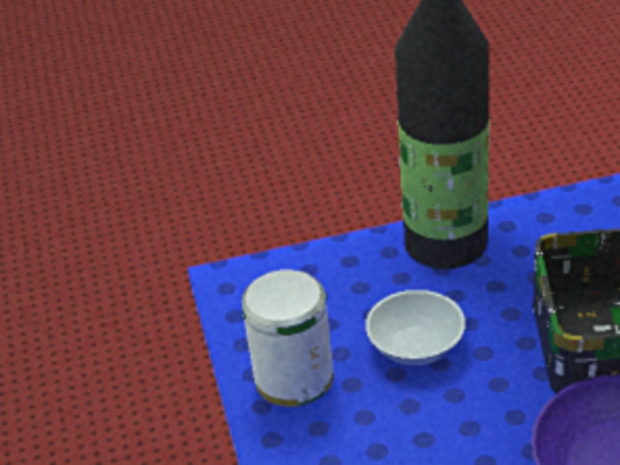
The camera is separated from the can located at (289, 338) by 111 centimeters.
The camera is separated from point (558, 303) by 124 centimeters.
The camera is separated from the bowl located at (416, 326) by 123 centimeters.
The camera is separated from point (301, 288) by 113 centimeters.
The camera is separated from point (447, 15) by 114 centimeters.
